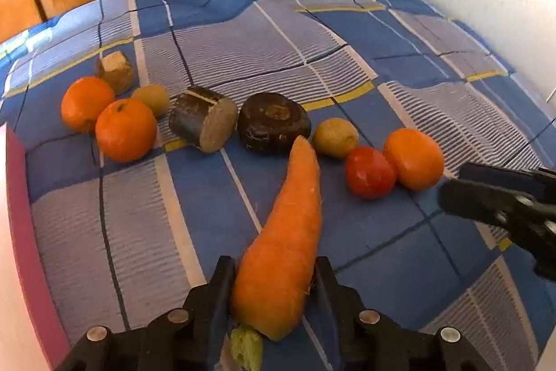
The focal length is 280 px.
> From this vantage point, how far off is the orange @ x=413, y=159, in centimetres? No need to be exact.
Approximately 14 centimetres.
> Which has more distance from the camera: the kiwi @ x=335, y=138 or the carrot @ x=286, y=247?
The kiwi.
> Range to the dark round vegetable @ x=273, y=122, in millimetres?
Approximately 152 millimetres.
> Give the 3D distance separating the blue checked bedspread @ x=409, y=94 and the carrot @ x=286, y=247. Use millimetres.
Approximately 165 millimetres.
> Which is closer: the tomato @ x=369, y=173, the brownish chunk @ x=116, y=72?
The tomato.
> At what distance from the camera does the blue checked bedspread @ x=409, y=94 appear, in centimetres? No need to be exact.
Approximately 19 centimetres.
